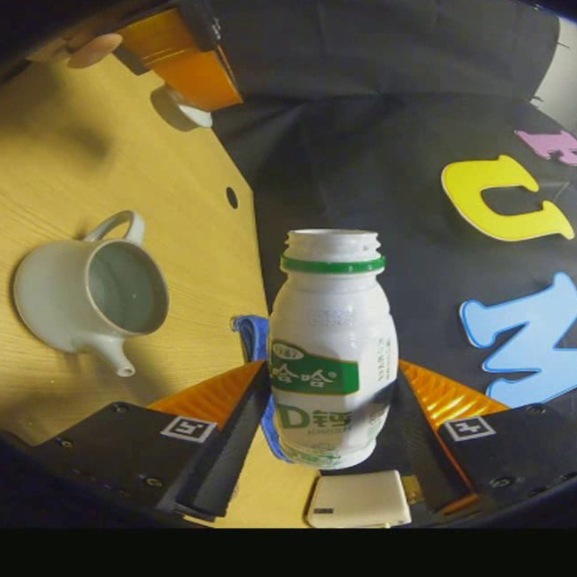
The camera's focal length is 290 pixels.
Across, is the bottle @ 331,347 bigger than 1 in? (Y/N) Y
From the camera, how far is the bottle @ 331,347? Maybe 10.9 cm.
